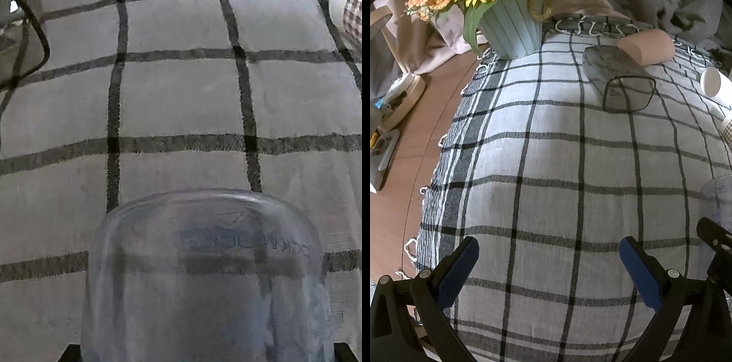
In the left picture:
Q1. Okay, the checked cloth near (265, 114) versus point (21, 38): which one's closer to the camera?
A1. The checked cloth near (265, 114).

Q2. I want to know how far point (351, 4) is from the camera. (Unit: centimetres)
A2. 15.6 centimetres.

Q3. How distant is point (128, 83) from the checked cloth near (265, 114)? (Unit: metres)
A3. 0.067 metres.

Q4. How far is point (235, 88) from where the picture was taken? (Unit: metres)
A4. 0.179 metres.

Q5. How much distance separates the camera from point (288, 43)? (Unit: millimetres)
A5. 188 millimetres.

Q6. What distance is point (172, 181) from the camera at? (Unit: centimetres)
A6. 16.3 centimetres.

